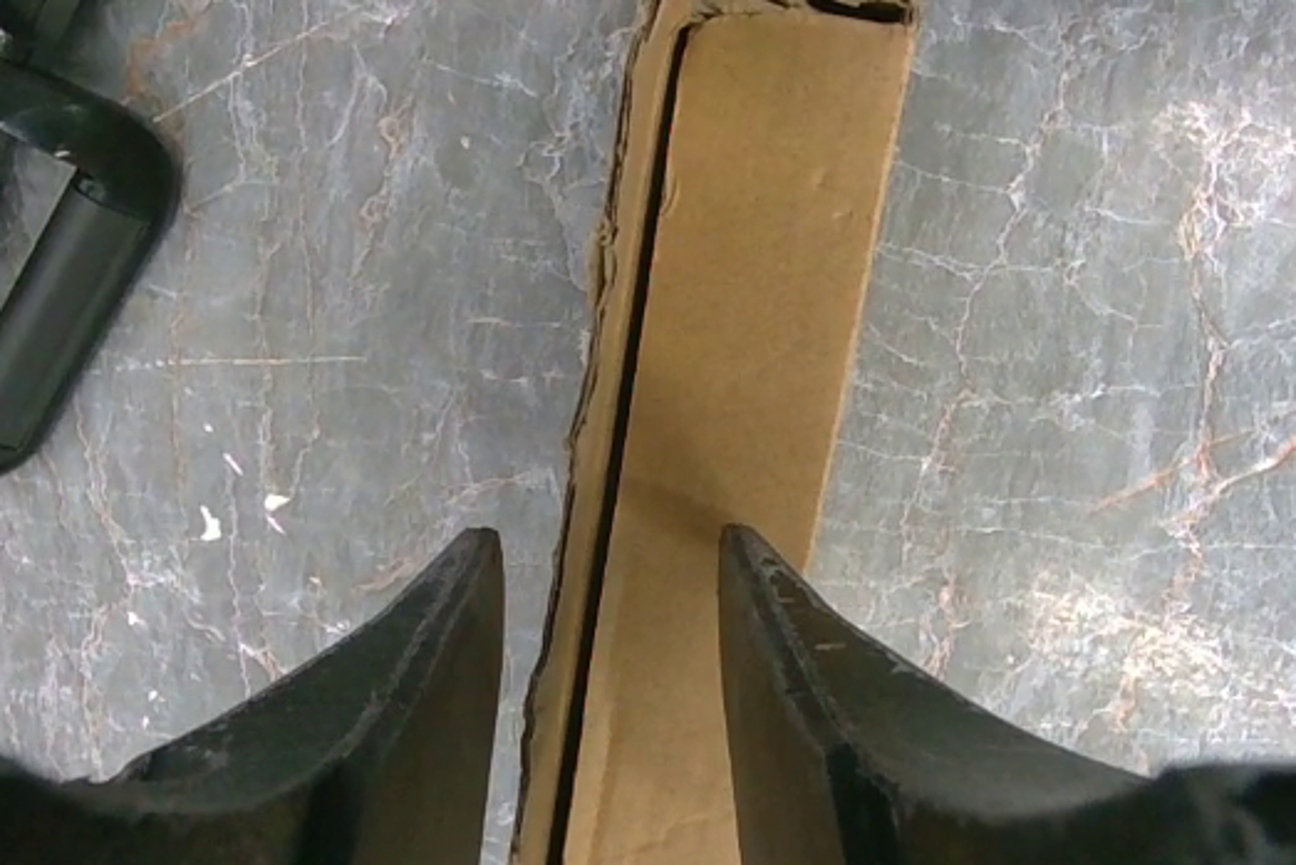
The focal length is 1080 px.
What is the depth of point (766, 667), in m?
0.099
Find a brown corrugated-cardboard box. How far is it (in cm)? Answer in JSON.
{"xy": [769, 70], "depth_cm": 13.8}
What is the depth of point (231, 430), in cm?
32.1
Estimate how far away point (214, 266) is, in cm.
31.3
